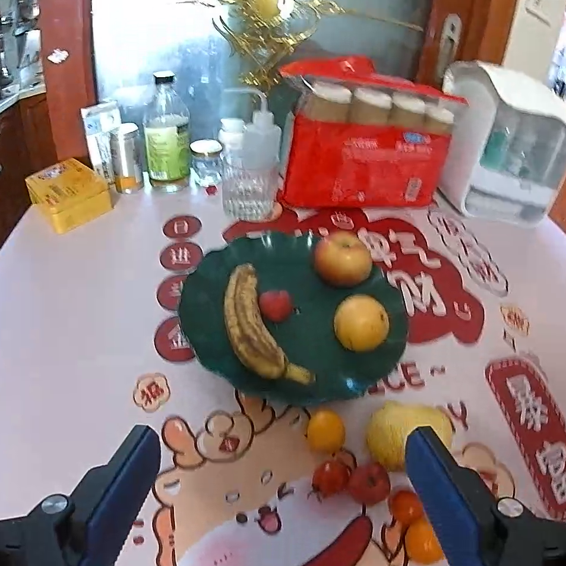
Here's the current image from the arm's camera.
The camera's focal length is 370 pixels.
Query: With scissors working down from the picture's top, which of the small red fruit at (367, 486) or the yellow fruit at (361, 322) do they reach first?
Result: the yellow fruit
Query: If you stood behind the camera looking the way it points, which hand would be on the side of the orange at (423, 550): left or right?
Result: right
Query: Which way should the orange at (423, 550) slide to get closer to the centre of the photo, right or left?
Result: left
